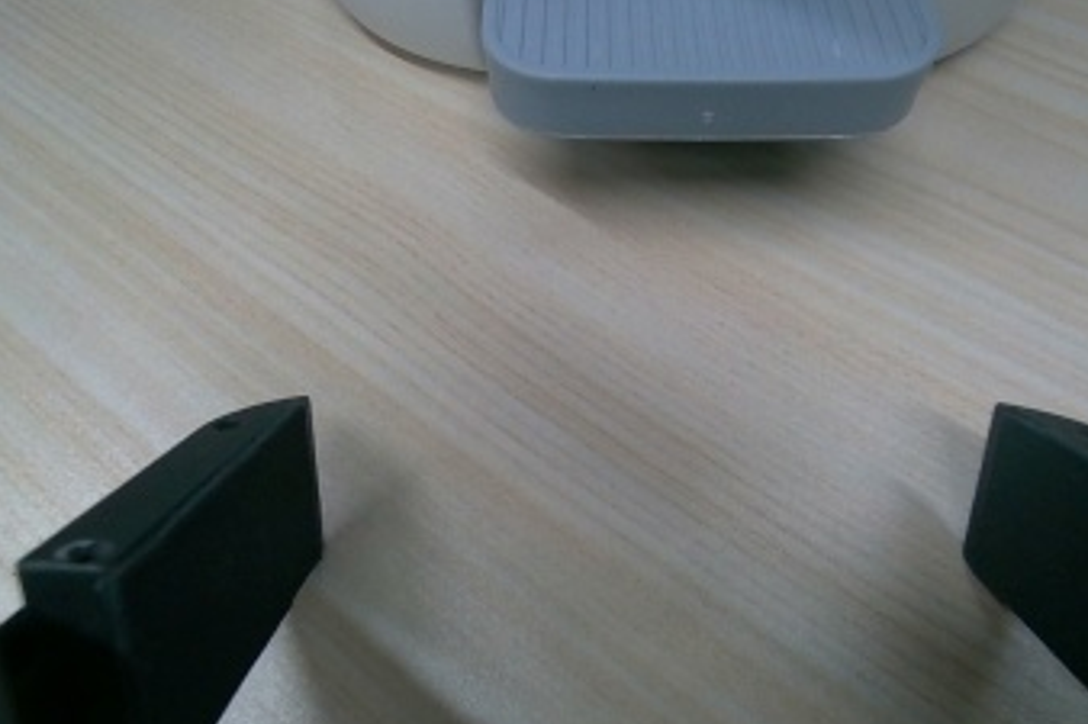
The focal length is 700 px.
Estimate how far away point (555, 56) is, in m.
0.099
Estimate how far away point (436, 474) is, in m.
0.104
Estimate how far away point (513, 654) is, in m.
0.092
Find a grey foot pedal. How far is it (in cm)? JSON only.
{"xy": [622, 62], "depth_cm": 9.8}
